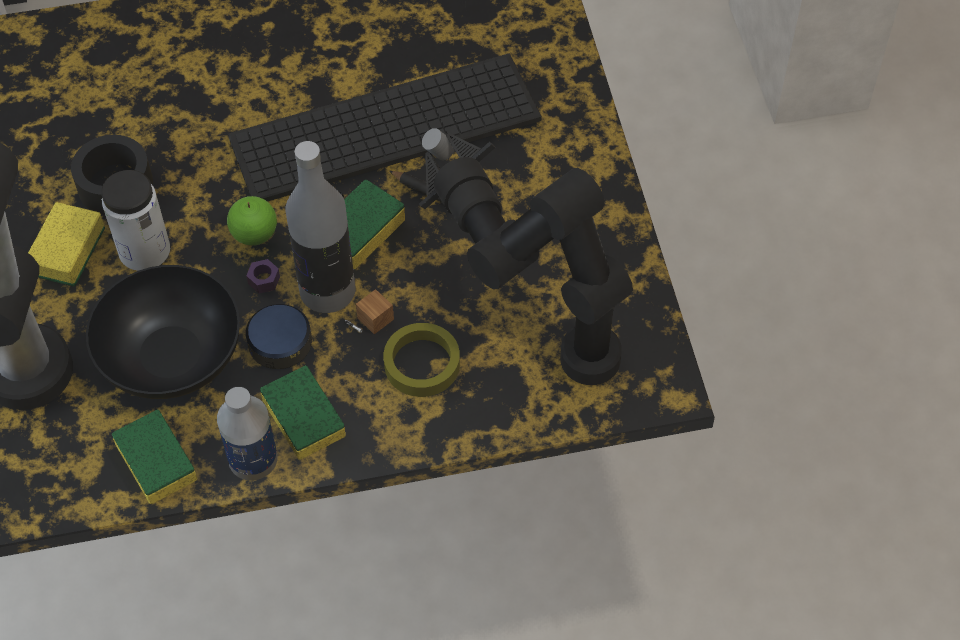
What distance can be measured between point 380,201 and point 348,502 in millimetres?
707

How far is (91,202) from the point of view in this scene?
7.649 ft

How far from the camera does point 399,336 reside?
2207 mm

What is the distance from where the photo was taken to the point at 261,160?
7.798 ft

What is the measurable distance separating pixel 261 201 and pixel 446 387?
370 mm

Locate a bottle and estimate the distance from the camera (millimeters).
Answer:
(319, 236), 2109 millimeters

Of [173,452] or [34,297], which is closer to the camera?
[173,452]

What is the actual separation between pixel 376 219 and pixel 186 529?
788 millimetres

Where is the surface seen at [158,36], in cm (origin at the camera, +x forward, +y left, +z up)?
(252.8, 48.5, 42.8)

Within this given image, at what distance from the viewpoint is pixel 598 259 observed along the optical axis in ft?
6.64

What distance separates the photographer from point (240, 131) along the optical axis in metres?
2.41

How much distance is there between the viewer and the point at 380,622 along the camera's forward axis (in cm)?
271.4

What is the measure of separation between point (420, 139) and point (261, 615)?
0.85 metres

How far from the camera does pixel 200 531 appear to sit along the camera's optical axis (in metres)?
2.80

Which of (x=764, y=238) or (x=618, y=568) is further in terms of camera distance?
(x=764, y=238)

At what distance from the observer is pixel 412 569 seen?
9.069 ft

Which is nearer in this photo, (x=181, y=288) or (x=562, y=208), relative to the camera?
(x=562, y=208)

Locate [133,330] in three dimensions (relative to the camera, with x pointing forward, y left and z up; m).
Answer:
(2.232, 0.461, -0.014)
